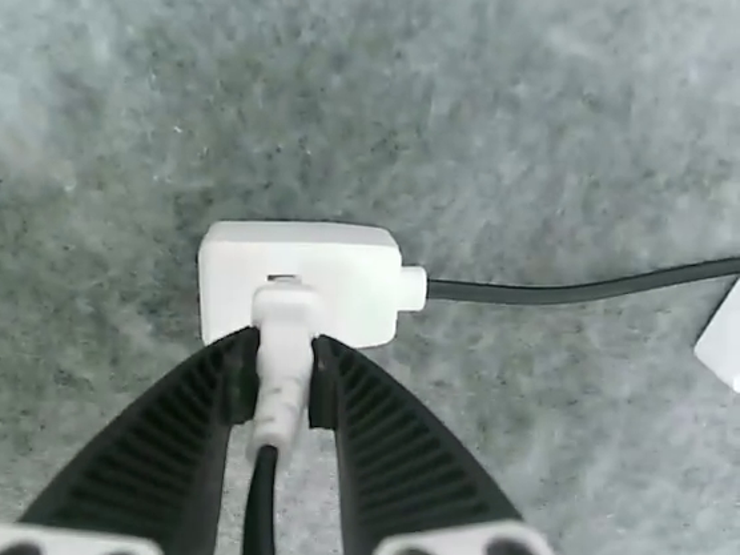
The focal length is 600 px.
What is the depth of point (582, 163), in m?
0.158
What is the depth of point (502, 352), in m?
0.176
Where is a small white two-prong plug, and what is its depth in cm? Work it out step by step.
Location: (284, 336)
Endpoints: (256, 369), (312, 370)
Span in pixels = sqrt((312 - 256)^2 + (370 - 369)^2) = 56 px
Physical span: about 1.2 cm
Distance = focal length * physical span / span in pixels = 600 * 1.2 / 56 = 12.9 cm
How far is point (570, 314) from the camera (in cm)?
17.3
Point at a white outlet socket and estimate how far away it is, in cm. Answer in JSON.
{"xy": [301, 285], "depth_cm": 14.0}
